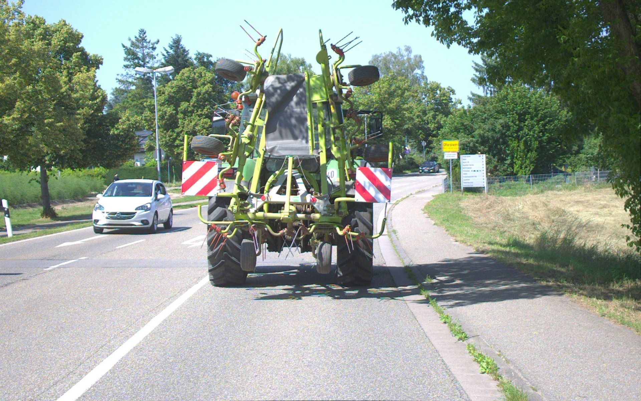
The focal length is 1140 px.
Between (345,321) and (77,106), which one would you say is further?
(77,106)

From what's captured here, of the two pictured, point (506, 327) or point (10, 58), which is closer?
point (506, 327)

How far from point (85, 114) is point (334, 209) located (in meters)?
37.0

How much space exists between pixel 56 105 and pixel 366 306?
1126 inches

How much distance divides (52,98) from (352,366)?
4086cm

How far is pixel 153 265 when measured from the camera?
19.8 metres

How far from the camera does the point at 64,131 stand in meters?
41.3

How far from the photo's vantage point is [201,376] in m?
8.87

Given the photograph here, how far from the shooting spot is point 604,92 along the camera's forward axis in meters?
15.2

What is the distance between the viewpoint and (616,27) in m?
14.2

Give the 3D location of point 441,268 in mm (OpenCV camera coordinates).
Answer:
(2010, 1169, 18707)

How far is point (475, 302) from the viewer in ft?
44.8

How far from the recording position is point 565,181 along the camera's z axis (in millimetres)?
66666

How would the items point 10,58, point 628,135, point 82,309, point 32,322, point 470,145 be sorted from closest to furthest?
point 32,322
point 82,309
point 628,135
point 10,58
point 470,145

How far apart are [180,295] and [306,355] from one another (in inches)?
210

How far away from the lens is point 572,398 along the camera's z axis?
25.6ft

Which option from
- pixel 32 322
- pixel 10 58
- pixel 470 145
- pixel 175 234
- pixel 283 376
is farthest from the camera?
pixel 470 145

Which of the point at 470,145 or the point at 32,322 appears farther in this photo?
the point at 470,145

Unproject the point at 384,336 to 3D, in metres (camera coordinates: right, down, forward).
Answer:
(0.64, 1.35, 11.11)

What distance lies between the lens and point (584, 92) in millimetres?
17835

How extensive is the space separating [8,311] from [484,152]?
193 feet

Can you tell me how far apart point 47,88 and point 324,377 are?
1654 inches

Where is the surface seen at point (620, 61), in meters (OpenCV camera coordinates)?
(3.62, -1.61, 13.71)
